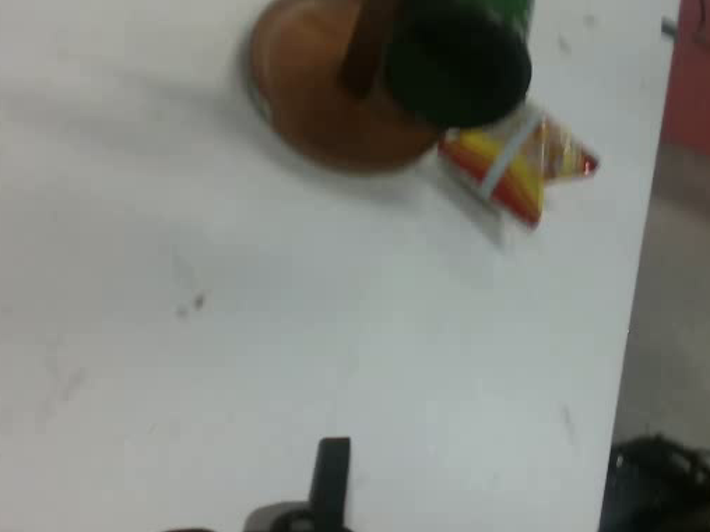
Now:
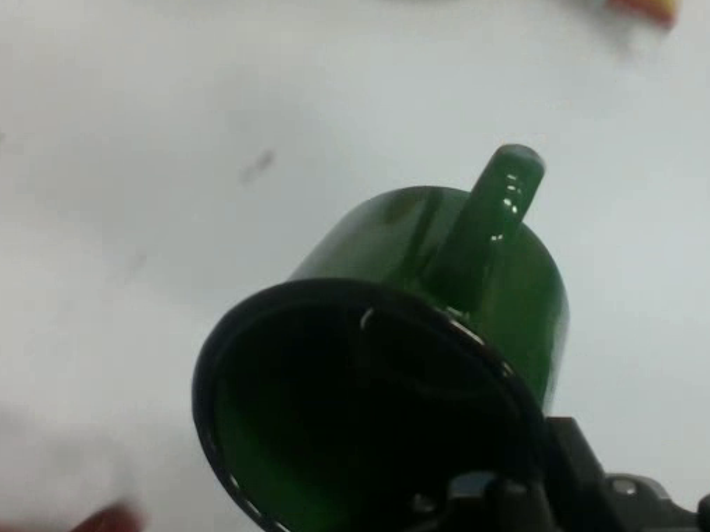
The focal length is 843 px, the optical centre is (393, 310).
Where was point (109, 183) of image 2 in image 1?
[55, 311]
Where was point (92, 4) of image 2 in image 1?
[56, 159]
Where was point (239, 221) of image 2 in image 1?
[171, 352]
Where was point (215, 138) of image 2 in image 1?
[156, 280]
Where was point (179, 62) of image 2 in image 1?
[129, 213]
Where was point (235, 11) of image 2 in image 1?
[182, 177]
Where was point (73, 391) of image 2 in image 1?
[1, 498]
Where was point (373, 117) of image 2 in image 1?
[294, 274]
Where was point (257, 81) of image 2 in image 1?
[197, 235]
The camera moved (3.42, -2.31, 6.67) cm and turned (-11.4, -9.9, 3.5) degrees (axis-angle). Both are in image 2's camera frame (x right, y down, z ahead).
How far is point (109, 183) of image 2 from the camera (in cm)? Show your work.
In image 1: (55, 311)
Lens distortion: small
Corrected for the turn = (55, 311) rotated by (11.4, 9.9, -3.5) degrees = (206, 161)
Parallax in x = 206 − 109 = 97 px
Pixels from centre = 206 − 393 = -187 px
Depth = (focal length × move right − pixels from centre × move ahead) / parallax = (843 × 3.42 − (-187) × 6.67) / 97 = (2883.06 − (-1247.29)) / 97 = 4130.35 / 97 = 42.6 cm
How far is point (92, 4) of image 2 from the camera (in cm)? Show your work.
In image 1: (56, 159)
Lens distortion: small
Corrected for the turn = (56, 159) rotated by (11.4, 9.9, -3.5) degrees = (189, 7)
Parallax in x = 189 − 92 = 97 px
Pixels from centre = 189 − 393 = -204 px
Depth = (focal length × move right − pixels from centre × move ahead) / parallax = (843 × 3.42 − (-204) × 6.67) / 97 = (2883.06 − (-1360.68)) / 97 = 4243.74 / 97 = 43.7 cm
